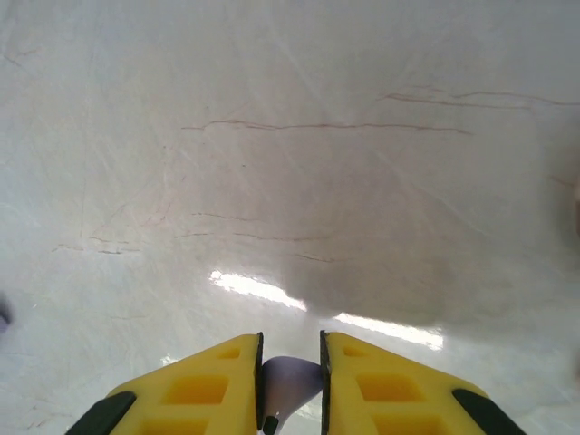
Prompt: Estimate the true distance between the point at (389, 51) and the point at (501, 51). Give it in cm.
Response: Measured in 3D, the distance from the point at (389, 51) to the point at (501, 51) is 2 cm.

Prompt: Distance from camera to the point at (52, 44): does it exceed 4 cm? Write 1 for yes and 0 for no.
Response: 1

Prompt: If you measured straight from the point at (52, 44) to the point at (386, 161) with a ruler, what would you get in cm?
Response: A string stretched from the point at (52, 44) to the point at (386, 161) would measure 10 cm.

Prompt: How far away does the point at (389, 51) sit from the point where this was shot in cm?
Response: The point at (389, 51) sits 8 cm from the camera.

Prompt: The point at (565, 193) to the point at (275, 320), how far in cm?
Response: The actual distance between the point at (565, 193) and the point at (275, 320) is close to 8 cm.

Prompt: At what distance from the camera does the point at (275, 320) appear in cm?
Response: The point at (275, 320) appears at a camera distance of 11 cm.

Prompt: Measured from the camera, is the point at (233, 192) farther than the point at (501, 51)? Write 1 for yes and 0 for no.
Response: 1

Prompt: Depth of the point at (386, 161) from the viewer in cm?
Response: Seen from the camera, the point at (386, 161) lies at a depth of 9 cm.

